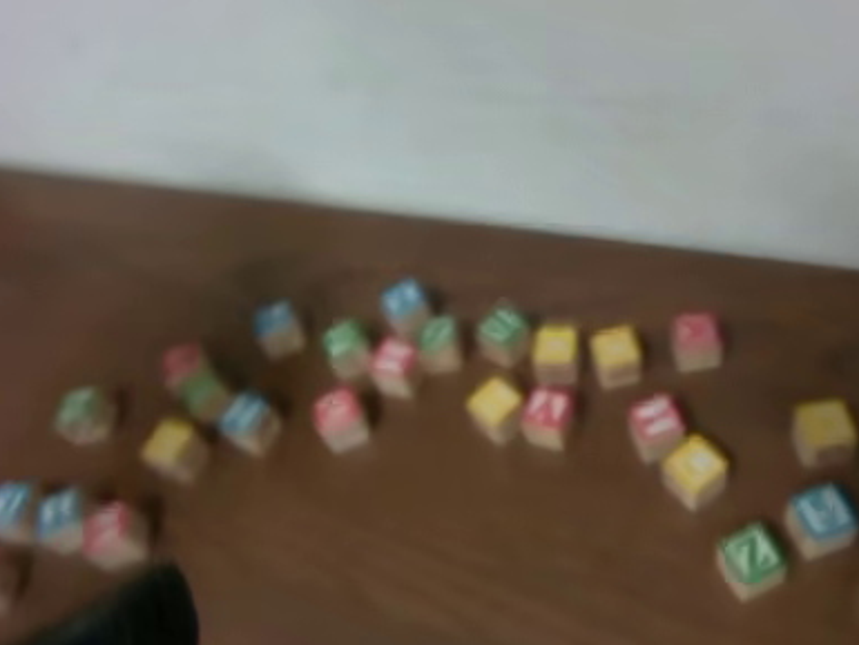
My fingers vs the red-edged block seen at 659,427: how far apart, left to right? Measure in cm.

7.8 cm right

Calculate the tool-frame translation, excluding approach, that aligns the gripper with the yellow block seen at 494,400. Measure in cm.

3.5 cm left, 18.7 cm down

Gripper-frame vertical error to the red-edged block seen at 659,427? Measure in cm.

18.6 cm down

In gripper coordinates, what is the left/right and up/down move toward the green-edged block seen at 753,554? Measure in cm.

12.5 cm right, 22.4 cm down

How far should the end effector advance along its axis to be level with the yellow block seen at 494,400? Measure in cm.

roughly 38.5 cm

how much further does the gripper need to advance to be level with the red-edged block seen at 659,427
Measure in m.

roughly 0.349 m

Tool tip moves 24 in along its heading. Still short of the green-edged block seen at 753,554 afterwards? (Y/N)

N

